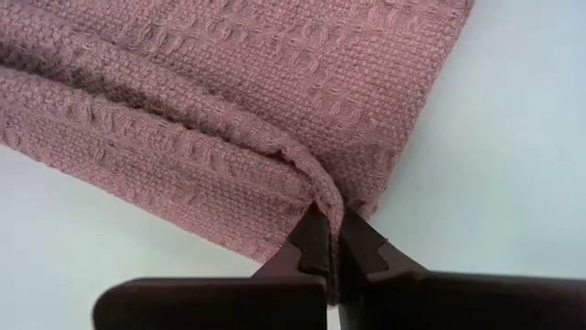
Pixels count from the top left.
Next, the distance between the spot at pixel [134, 111] and the spot at pixel [103, 33]. Give it in inches. No need to be exact. Digits only.
2
Please tell me the depth of the spot at pixel [103, 33] as seen from the camera. Give it in inches. No need to be exact. Digits only.
6
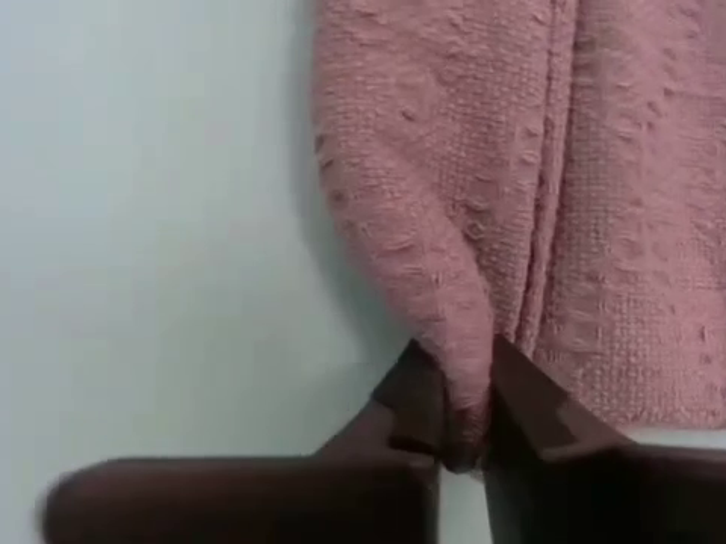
Next, the distance between the spot at pixel [558, 35] and the spot at pixel [64, 513]. Give it in inches. No need to be exact. Digits only.
5
Please tell me the depth of the spot at pixel [79, 157] as seen from the camera. Give it in inches. No need to be exact. Digits only.
5
